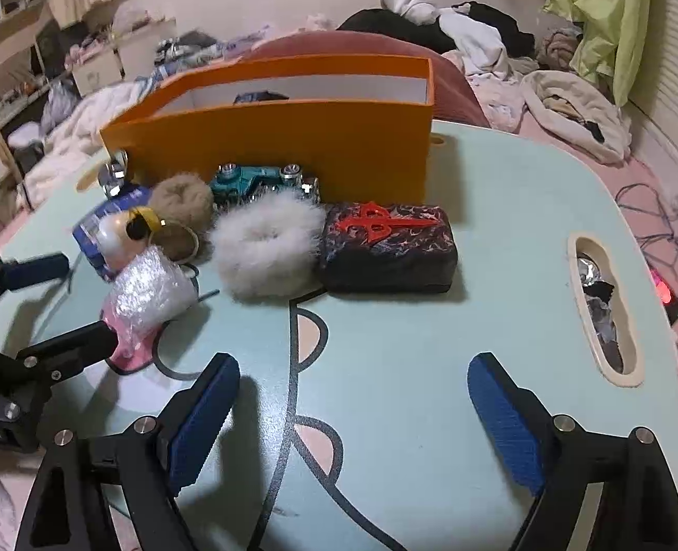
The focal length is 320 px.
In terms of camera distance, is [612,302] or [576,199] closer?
[612,302]

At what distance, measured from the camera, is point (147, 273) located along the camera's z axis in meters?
0.127

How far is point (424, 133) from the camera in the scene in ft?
0.449

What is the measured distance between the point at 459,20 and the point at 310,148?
3.183 ft

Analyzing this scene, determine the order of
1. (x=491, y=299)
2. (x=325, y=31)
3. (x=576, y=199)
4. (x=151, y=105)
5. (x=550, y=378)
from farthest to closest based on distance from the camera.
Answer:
(x=325, y=31) > (x=151, y=105) > (x=576, y=199) > (x=491, y=299) > (x=550, y=378)

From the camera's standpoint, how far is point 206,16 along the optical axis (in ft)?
3.363

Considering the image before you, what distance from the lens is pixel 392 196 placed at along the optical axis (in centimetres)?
17.1

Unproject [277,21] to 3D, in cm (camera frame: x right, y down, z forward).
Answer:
(-27.9, -109.1, 103.3)

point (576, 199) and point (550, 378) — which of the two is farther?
point (576, 199)

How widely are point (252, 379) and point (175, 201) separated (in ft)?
0.350

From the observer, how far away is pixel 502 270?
0.150m

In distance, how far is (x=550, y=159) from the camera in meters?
0.221

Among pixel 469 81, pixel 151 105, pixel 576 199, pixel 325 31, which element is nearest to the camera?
pixel 576 199

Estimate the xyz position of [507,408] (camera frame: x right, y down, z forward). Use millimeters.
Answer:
(49, 39, 78)

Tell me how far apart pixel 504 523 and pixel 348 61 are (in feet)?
0.993

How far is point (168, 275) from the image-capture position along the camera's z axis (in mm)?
131

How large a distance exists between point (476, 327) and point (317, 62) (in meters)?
0.234

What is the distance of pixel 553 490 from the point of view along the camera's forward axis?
4.4 centimetres

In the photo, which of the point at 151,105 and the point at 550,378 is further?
the point at 151,105

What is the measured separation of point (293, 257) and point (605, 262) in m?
0.182

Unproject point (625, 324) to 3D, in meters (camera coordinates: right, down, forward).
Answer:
(0.151, 0.027, 0.116)

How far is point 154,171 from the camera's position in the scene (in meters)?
0.188

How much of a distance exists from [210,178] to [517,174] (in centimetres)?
22.0
